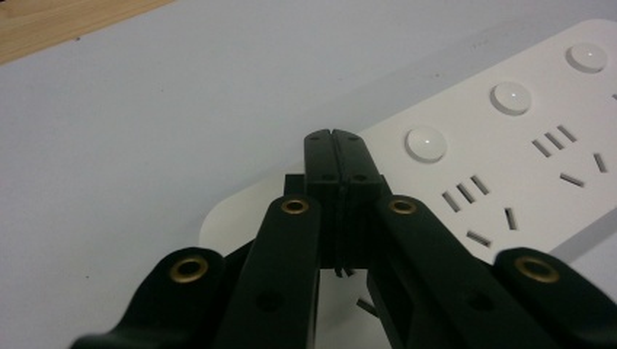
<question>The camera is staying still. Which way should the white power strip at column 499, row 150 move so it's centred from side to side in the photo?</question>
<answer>left</answer>
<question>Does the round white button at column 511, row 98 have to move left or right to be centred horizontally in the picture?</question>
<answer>left</answer>
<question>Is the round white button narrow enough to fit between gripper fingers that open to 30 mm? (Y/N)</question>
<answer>Y</answer>
